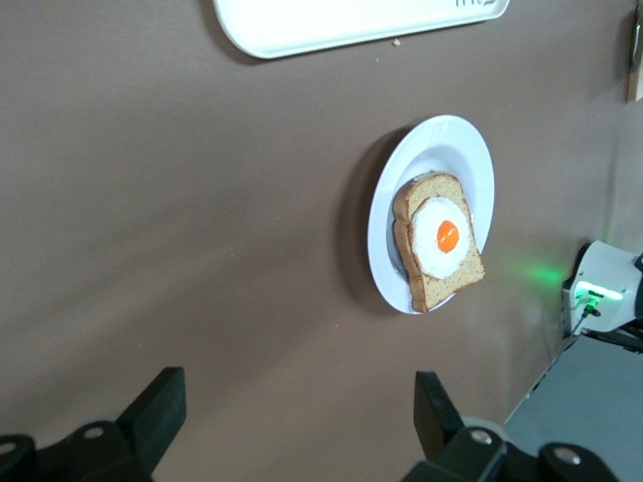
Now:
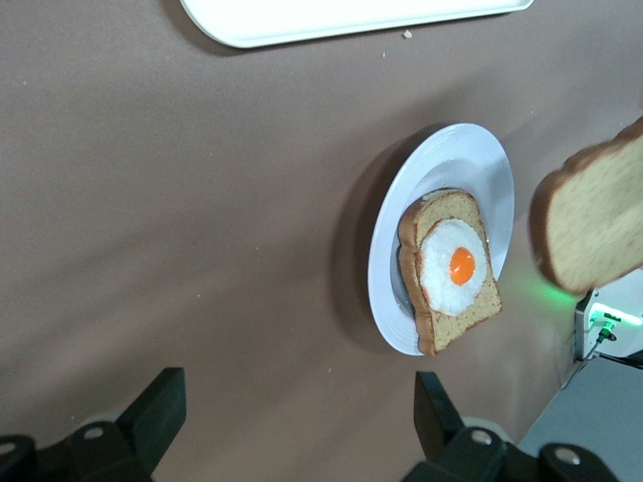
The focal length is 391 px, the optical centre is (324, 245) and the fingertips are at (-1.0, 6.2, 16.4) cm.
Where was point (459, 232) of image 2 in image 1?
[445, 208]
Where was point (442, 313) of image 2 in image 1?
[432, 277]
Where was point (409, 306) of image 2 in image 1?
[403, 271]
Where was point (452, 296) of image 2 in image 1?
[440, 262]
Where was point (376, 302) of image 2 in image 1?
[376, 267]
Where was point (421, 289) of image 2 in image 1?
[413, 256]
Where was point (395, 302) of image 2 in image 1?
[392, 268]
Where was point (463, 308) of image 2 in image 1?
[450, 273]
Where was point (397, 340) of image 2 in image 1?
[394, 300]
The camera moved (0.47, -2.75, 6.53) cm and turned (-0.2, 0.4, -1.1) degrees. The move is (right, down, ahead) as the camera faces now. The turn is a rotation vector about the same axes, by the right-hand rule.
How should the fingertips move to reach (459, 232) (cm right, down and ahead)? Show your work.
Same point in image 1: (445, 208)
Lens distortion: small
With the camera's turn undone = (445, 208) rotated by (0.2, -0.4, 1.1) degrees = (443, 209)
Parallax in y = 209 − 232 = -23 px
Pixels from centre = 209 − 245 = -36 px
Depth = (focal length × move down − pixels from centre × move ahead) / parallax = (391 × (-2.75) − (-36) × 6.53) / (-23) = (-1075.25 − (-235.08)) / (-23) = -840.17 / (-23) = 36.5 cm
Right of the camera = (x − centre x) × depth / focal length = (459 − 324) × 36.5 / 391 = 12.6 cm
Down from the camera = (y − centre y) × depth / focal length = (232 − 245) × 36.5 / 391 = -1.2 cm
From the fingertips = (right, down, depth) − fingertips = (12.6, -1.2, 36.5) − (-1.0, 6.2, 16.4) = (13.6, -7.4, 20.1) cm
Would closing now pinch that exact spot? no
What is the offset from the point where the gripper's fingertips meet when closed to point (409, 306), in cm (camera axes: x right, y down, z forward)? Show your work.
Same point in image 1: (403, 271)
Lens distortion: small
With the camera's turn undone = (403, 271) rotated by (0.2, -0.4, 1.1) degrees = (400, 271)
Parallax in y = 271 − 306 = -35 px
Pixels from centre = 271 − 245 = 26 px
Depth = (focal length × move down − pixels from centre × move ahead) / parallax = (391 × (-2.75) − 26 × 6.53) / (-35) = (-1075.25 − 169.78) / (-35) = -1245.03 / (-35) = 35.6 cm
Right of the camera = (x − centre x) × depth / focal length = (409 − 324) × 35.6 / 391 = 7.7 cm
Down from the camera = (y − centre y) × depth / focal length = (306 − 245) × 35.6 / 391 = 5.6 cm
From the fingertips = (right, down, depth) − fingertips = (7.7, 5.6, 35.6) − (-1.0, 6.2, 16.4) = (8.7, -0.6, 19.2) cm
Would closing now pinch that exact spot? no
